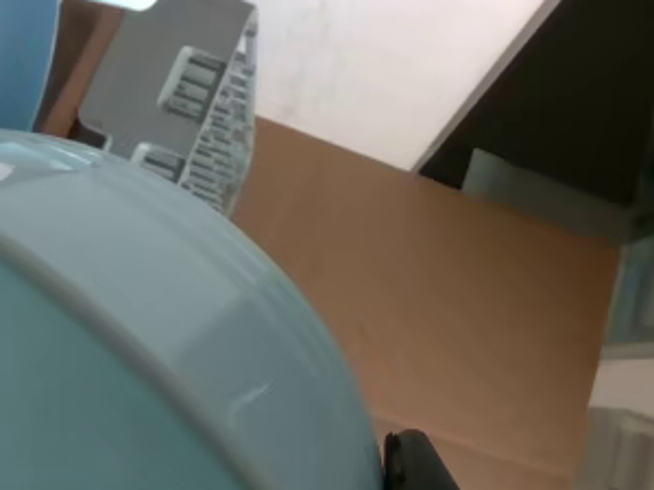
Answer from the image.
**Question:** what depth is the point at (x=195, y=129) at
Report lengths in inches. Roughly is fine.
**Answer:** 24 in.

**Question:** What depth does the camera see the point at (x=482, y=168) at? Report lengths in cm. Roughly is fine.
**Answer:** 125 cm.

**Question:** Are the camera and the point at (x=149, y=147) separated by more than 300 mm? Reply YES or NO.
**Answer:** YES.

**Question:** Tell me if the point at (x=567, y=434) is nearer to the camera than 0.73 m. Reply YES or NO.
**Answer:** NO.

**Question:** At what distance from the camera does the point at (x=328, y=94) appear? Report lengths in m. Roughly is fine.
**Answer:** 1.05 m.

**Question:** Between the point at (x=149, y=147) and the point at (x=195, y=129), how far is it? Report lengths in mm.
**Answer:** 41 mm.

